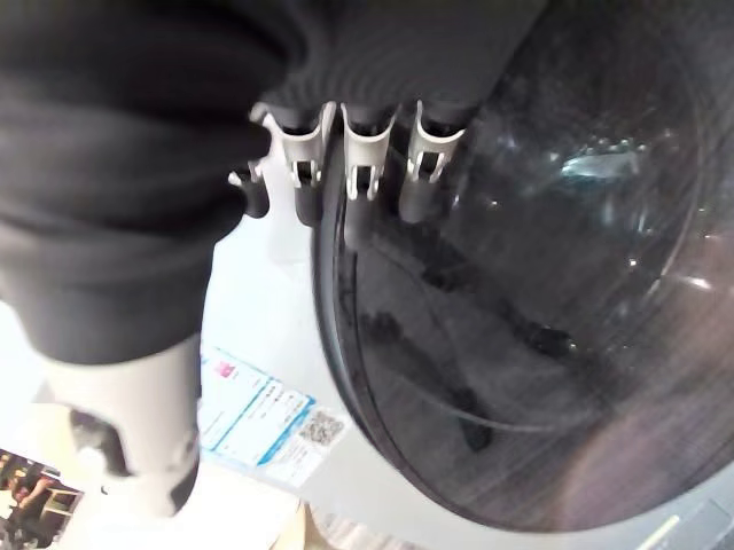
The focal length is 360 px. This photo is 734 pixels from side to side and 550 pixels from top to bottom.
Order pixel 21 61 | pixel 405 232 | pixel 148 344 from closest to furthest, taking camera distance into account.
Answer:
pixel 21 61 → pixel 148 344 → pixel 405 232

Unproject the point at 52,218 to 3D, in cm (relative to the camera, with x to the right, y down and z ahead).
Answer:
(-4.2, -1.1, 4.9)

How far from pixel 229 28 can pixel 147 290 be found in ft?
0.134

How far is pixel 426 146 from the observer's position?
0.376 ft

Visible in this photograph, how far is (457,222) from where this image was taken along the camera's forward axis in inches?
7.78

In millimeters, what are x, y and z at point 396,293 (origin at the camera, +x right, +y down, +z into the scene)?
(21, -1, 200)

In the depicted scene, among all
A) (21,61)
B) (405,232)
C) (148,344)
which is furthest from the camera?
(405,232)

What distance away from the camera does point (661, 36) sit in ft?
0.645

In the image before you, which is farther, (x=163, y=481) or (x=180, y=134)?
(x=163, y=481)

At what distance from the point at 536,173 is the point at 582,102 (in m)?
0.045

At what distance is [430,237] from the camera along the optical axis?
0.643 ft

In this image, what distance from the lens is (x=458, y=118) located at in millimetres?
98

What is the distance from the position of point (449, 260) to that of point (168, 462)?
6.43 inches

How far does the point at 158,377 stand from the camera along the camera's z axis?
0.072m

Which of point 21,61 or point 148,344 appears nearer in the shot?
point 21,61

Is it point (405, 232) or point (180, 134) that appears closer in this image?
point (180, 134)

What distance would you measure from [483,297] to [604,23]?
0.158 metres

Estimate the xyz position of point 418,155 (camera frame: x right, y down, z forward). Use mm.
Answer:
(20, -47, 120)

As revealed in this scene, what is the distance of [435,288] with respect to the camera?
20.6 centimetres

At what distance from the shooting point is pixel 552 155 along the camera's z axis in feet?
0.669

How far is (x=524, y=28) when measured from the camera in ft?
0.216

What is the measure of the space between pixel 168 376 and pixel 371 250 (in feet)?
0.423

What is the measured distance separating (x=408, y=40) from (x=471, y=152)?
0.478 ft
